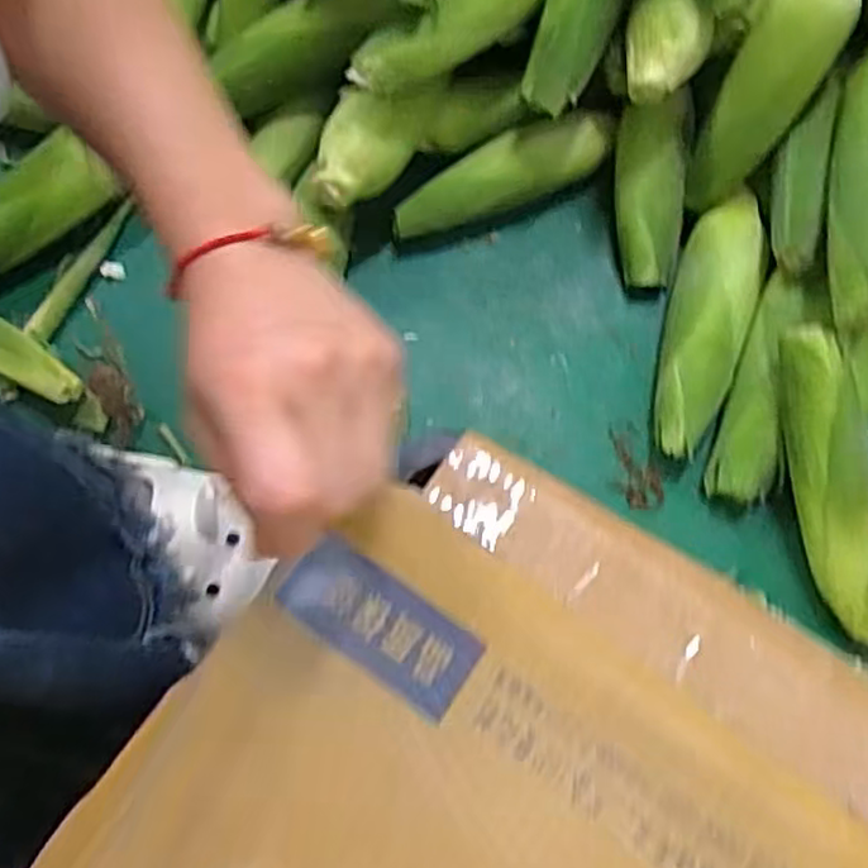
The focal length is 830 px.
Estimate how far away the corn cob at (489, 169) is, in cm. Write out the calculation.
Edge pixels: (393, 219), (613, 131)
Real span ≈ 20.7 cm
Apparent span = √((613 - 393)² + (219 - 131)²) = 237 px
Depth = focal length × real span / apparent span = 830 × 20.7 / 237 = 72.5 cm
